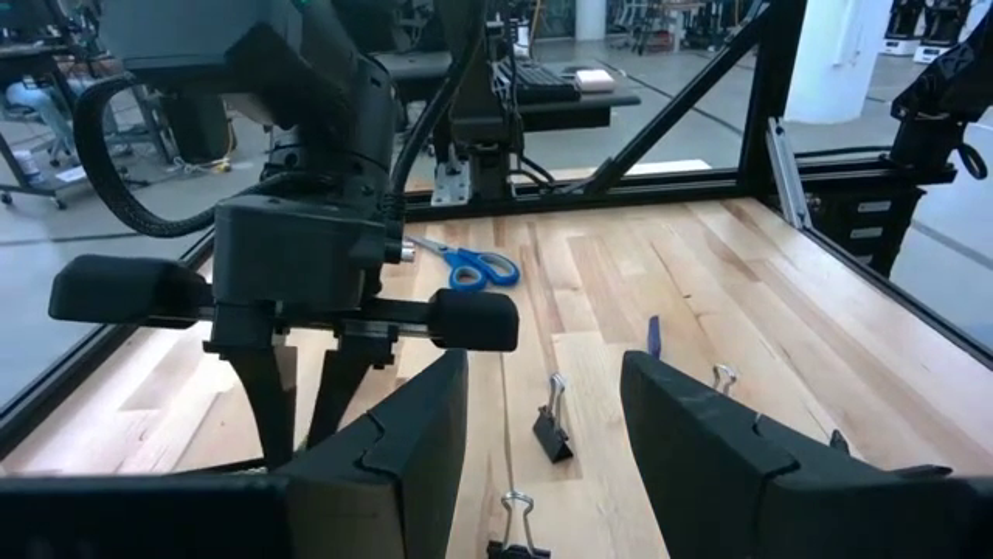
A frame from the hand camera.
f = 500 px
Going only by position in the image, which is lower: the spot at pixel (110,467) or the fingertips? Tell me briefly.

In the image, the spot at pixel (110,467) appears lower than the fingertips.

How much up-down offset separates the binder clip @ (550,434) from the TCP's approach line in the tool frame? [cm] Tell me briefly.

Approximately 15.5 cm down.

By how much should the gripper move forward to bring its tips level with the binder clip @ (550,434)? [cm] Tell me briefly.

Still 18.8 cm.

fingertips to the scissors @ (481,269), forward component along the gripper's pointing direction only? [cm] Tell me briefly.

42.1 cm ahead.

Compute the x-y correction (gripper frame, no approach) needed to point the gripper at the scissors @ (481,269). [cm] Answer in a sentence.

It's 3.2 cm to the left and 11.5 cm down in the gripper's frame.

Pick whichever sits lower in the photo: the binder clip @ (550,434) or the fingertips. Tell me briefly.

The binder clip @ (550,434) is lower in the photo.

